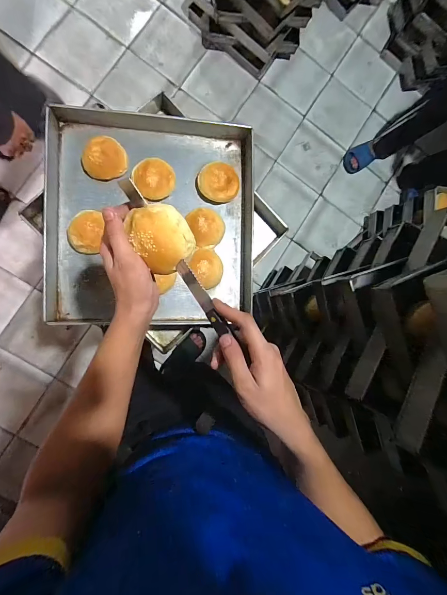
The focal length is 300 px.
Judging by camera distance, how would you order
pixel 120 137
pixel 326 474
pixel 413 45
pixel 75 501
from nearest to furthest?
pixel 75 501 → pixel 326 474 → pixel 120 137 → pixel 413 45

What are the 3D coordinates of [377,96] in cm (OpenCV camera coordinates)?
(100.5, -131.1, 195.3)

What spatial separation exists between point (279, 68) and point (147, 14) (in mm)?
736

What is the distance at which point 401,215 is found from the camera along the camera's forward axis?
4.680ft

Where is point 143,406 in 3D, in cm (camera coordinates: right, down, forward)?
(-16.8, 23.0, 63.2)

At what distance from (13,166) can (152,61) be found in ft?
2.950

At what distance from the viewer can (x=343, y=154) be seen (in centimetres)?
173.0

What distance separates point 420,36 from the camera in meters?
1.678

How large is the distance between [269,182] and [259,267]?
0.497m

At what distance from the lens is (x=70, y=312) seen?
0.689 metres

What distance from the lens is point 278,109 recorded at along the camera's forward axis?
1.698m

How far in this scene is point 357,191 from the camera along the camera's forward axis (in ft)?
5.708

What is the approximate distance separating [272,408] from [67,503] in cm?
24.1

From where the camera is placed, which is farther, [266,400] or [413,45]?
[413,45]

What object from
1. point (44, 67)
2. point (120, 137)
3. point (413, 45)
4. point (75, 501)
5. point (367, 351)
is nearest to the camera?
point (75, 501)

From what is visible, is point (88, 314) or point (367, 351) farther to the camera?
point (88, 314)

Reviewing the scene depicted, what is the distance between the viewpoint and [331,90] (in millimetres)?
1715

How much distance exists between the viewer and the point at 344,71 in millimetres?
1889

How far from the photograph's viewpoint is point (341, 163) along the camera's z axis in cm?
172.6

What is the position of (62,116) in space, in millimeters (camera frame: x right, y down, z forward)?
(-349, -392, 648)

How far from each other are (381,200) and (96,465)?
1.917 metres

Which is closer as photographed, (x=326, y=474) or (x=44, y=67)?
(x=326, y=474)

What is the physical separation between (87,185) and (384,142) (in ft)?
6.078
